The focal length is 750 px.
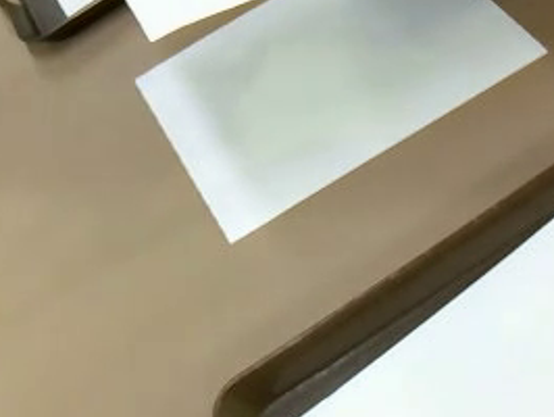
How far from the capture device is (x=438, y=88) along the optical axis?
1.908 feet

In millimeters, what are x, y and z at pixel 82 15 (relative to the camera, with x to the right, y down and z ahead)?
(-191, -190, 709)

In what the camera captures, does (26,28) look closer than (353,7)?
No

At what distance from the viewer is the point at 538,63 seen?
570 mm

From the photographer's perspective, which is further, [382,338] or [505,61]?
[505,61]

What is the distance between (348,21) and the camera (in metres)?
0.641

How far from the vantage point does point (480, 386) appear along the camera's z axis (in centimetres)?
45.2

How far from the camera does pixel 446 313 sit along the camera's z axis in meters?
0.482

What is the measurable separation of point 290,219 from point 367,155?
7.7 cm

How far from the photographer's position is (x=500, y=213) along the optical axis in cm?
48.6

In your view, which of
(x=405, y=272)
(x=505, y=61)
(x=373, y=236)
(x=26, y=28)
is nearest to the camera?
(x=405, y=272)

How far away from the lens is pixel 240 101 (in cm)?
62.7

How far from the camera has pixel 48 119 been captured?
679 millimetres

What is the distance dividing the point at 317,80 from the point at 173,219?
0.541 feet

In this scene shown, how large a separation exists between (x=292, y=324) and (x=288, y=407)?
0.062m

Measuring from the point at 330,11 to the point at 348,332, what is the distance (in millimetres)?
308

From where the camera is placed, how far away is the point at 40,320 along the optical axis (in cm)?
57.2

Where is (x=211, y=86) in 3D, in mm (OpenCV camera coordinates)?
(-56, -105, 644)

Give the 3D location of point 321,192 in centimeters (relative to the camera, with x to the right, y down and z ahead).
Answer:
(3.3, -1.2, 56.1)

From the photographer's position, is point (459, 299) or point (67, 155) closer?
point (459, 299)

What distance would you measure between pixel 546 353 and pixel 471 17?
298 millimetres

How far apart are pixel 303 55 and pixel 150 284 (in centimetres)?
23.3

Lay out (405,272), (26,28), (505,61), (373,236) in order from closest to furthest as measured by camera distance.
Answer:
(405,272)
(373,236)
(505,61)
(26,28)
